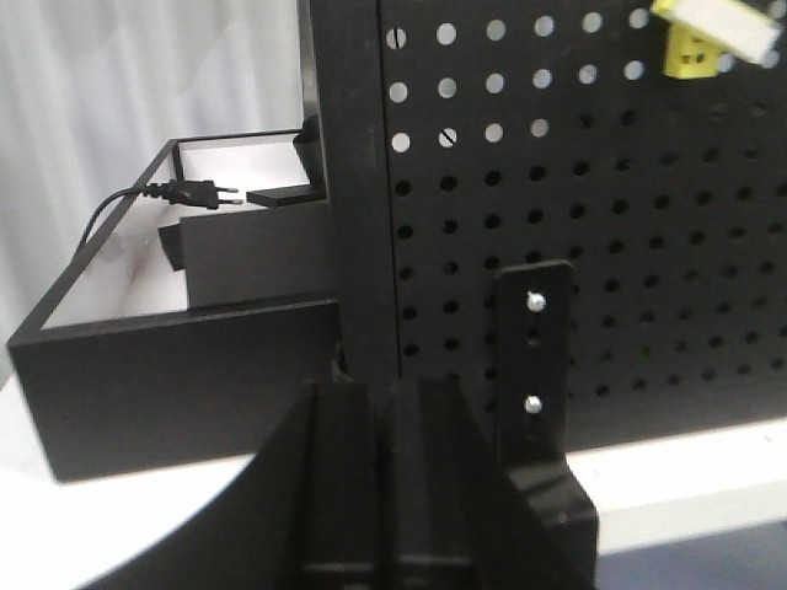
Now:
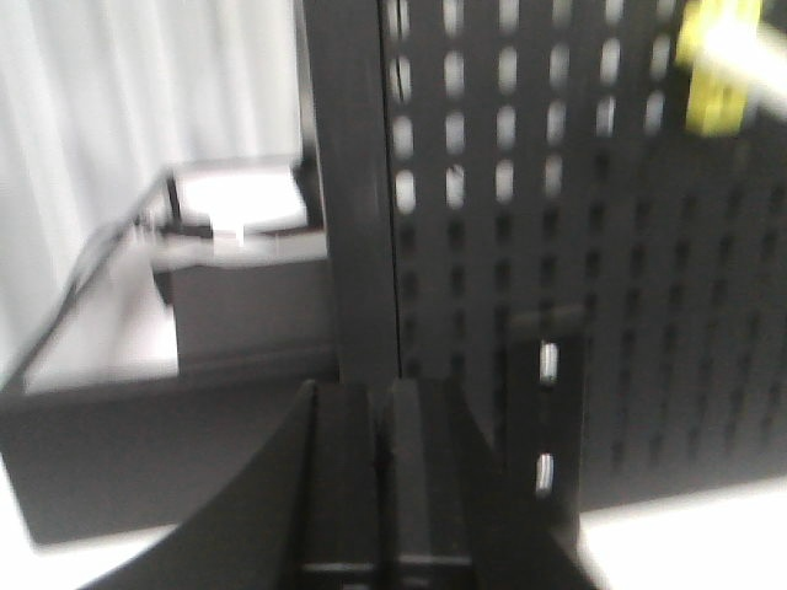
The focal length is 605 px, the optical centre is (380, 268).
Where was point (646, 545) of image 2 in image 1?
[627, 479]
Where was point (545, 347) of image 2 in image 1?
[532, 296]
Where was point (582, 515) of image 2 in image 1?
[568, 455]
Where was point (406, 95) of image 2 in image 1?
[402, 62]
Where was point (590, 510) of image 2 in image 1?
[576, 450]
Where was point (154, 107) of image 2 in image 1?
[156, 77]
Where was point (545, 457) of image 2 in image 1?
[532, 399]
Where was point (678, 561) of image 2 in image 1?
[656, 493]
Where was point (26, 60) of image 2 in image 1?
[28, 32]
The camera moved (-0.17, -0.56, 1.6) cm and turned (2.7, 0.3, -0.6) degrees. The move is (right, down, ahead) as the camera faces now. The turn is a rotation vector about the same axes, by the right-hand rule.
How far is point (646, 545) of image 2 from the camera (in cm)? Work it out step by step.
Match in image 1: (627, 479)
Lens distortion: small
Corrected for the turn = (627, 479) rotated by (-2.7, -0.3, 0.6) degrees = (625, 514)
Shift in y = 514 - 545 = -31 px
Pixels from centre = 514 - 268 = 246 px
Depth = (focal length * move down - pixels from centre * move ahead) / shift = (605 * (-0.56) - 246 * 1.6) / (-31) = (-338.8 - 393.6) / (-31) = -732.4 / (-31) = 23.6 cm
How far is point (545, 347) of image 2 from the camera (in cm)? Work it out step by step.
Match in image 1: (532, 296)
Lens distortion: small
Corrected for the turn = (532, 296) rotated by (-2.7, -0.3, 0.6) degrees = (529, 326)
Shift in y = 326 - 347 = -21 px
Pixels from centre = 326 - 268 = 58 px
Depth = (focal length * move down - pixels from centre * move ahead) / shift = (605 * (-0.56) - 58 * 1.6) / (-21) = (-338.8 - 92.8) / (-21) = -431.6 / (-21) = 20.6 cm
